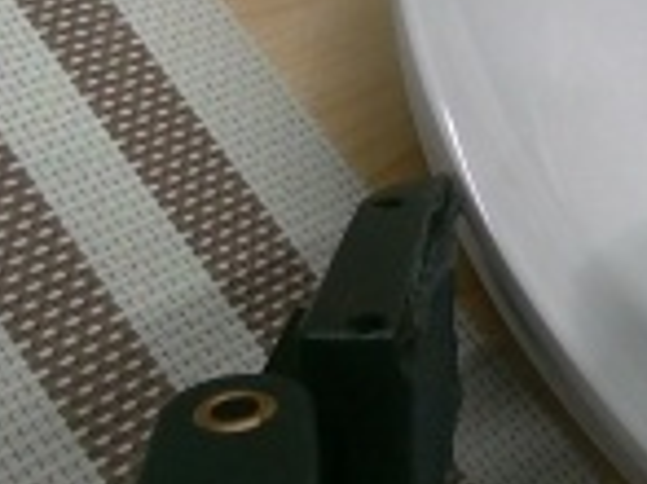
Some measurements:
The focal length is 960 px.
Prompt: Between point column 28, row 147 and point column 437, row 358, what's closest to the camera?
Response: point column 437, row 358

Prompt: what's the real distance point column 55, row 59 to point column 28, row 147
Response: around 1.5 centimeters

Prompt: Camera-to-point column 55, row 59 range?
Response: around 13.5 centimeters

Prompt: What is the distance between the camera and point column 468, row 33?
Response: around 12.6 centimeters

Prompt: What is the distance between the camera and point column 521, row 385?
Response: around 12.4 centimeters

